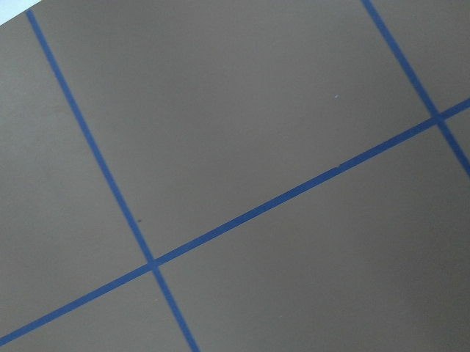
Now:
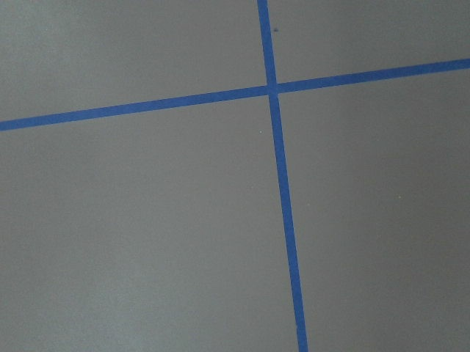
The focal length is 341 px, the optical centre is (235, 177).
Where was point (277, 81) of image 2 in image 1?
[155, 257]
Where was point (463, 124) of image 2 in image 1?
[307, 240]
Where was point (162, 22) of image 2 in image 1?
[58, 243]
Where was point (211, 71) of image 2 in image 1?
[104, 267]
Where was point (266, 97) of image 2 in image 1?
[150, 272]
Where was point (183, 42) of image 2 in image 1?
[77, 252]
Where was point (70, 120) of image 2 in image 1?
[14, 340]
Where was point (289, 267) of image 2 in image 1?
out of view
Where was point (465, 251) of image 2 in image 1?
[354, 343]
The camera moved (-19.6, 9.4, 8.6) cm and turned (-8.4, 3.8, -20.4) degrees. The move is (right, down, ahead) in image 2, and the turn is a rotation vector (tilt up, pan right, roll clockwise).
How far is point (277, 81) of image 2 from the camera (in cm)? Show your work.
In image 1: (155, 257)
Lens distortion: small
With the camera's turn undone = (155, 257) rotated by (8.4, -3.8, 20.4) degrees = (118, 171)
Shift in x = 118 − 277 = -159 px
Pixels from centre = 118 − 235 = -117 px
Depth = (focal length × move right − pixels from centre × move ahead) / shift = (341 × (-19.6) − (-117) × 8.6) / (-159) = (-6683.6 − (-1006.2)) / (-159) = -5677.4 / (-159) = 35.7 cm
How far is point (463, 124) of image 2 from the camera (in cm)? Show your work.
In image 1: (307, 240)
Lens distortion: small
With the camera's turn undone = (307, 240) rotated by (8.4, -3.8, 20.4) degrees = (266, 206)
Shift in x = 266 − 463 = -197 px
Pixels from centre = 266 − 235 = 31 px
Depth = (focal length × move right − pixels from centre × move ahead) / shift = (341 × (-19.6) − 31 × 8.6) / (-197) = (-6683.6 − 266.6) / (-197) = -6950.2 / (-197) = 35.3 cm
